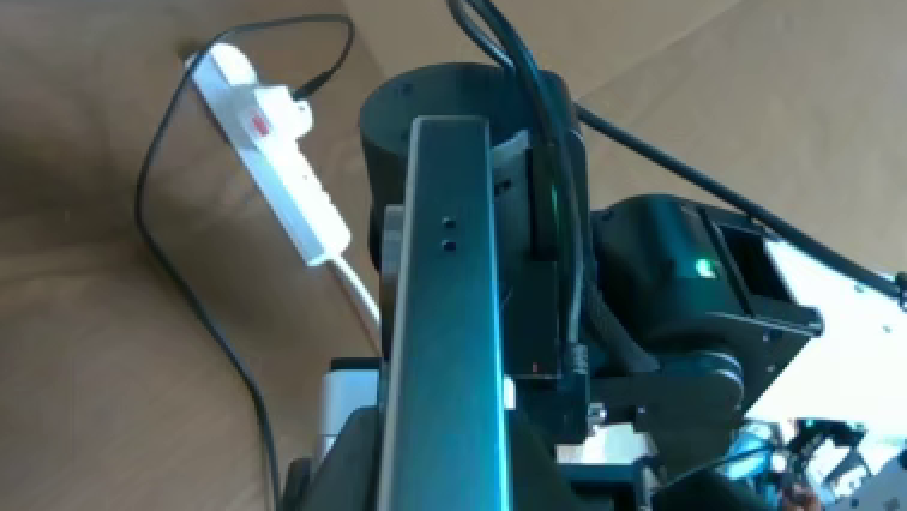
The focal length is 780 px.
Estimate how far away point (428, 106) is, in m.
0.255
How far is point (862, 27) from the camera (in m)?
0.879
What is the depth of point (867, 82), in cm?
88.9
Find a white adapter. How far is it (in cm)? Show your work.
Pixel: (267, 118)
Opposite edges: (220, 44), (345, 246)
Apparent span = sqrt((345 - 220)^2 + (246 - 44)^2) = 238 px
Physical span: about 20.4 cm
Depth = focal length * physical span / apparent span = 780 * 20.4 / 238 = 66.9 cm
